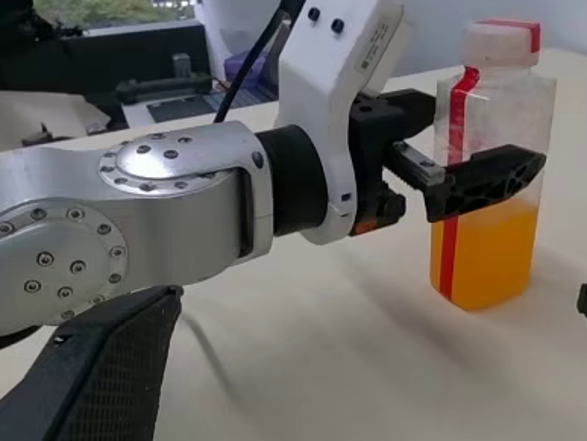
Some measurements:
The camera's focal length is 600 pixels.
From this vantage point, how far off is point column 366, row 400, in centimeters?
29.3

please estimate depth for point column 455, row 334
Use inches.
13.1

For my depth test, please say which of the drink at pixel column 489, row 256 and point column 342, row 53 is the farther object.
drink at pixel column 489, row 256

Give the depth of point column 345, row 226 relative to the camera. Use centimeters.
28.0

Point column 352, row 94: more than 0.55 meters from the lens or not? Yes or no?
No.

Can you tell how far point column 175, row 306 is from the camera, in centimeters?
10.2

